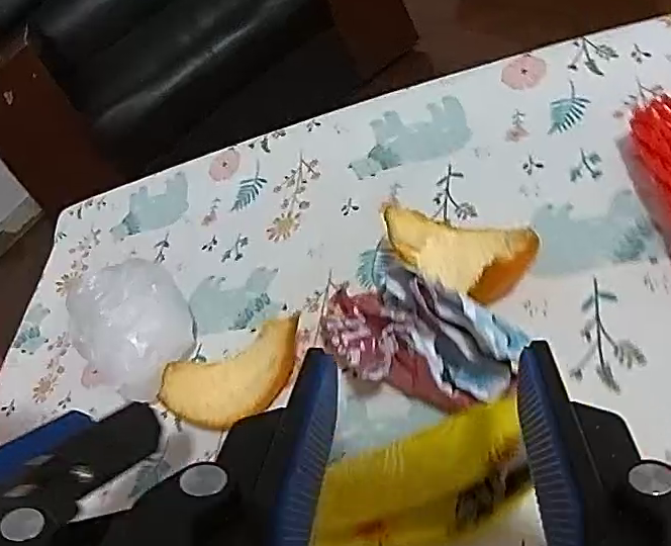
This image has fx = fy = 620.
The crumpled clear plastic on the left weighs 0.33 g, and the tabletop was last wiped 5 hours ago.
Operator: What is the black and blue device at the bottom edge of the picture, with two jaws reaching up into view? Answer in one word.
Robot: Gripper
Operator: Is distance camera to the spot at pixel column 541, row 103 smaller than 0.61 m? Yes or no?
Robot: yes
Operator: depth from camera for the yellow wrapper seen at column 413, row 492
Robot: approx. 0.174 m
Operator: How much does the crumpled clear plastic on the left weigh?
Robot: The crumpled clear plastic weighs 0.33 g.
Operator: Find which of the spot at pixel column 407, row 3 and the spot at pixel column 90, row 185 lies farther from the camera.
Robot: the spot at pixel column 407, row 3
Operator: is the spot at pixel column 351, row 151 nearer to camera compared to the spot at pixel column 523, row 314
Yes or no?
Robot: no
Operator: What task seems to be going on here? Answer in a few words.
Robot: Clearing rubbish off a table
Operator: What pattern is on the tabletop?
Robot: The white tabletop is printed with pale blue-green bears, leafy sprigs and flowers.
